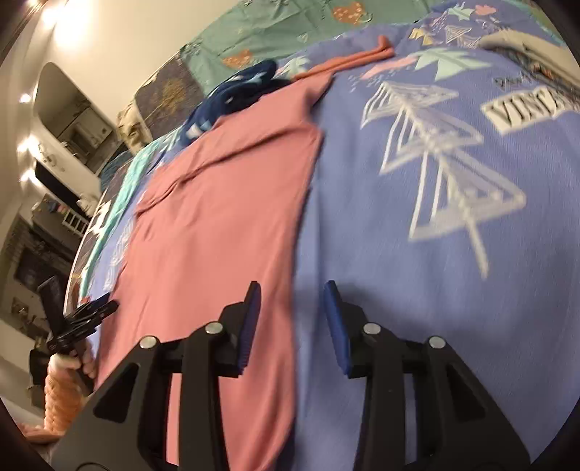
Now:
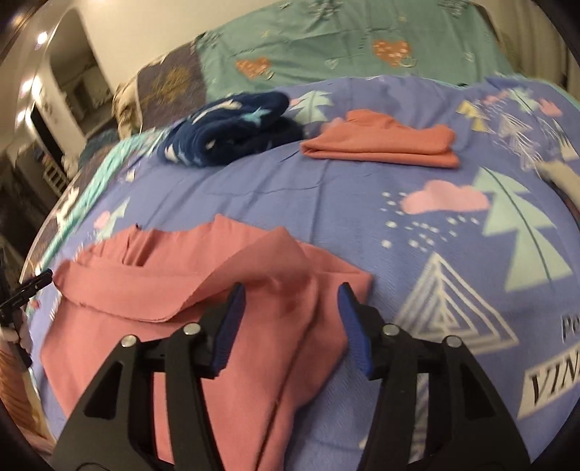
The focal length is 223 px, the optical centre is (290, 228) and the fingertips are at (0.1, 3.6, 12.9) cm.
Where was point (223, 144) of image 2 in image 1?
[238, 99]
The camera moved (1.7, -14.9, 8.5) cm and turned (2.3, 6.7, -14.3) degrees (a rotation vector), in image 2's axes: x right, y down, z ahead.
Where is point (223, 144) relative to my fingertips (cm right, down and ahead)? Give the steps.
Match in image 1: (238, 99)
Lens distortion: too large to triangulate
Depth by eye ≈ 31.2 cm
Right of the camera ≈ -10.3 cm
Down from the camera ≈ -12.8 cm
From the fingertips = (right, down, depth) − fingertips = (-10.3, -12.8, 31.2) − (0.1, 3.6, 12.9) = (-10.4, -16.4, 18.3) cm
If I closed now, would that point be between the fingertips? no
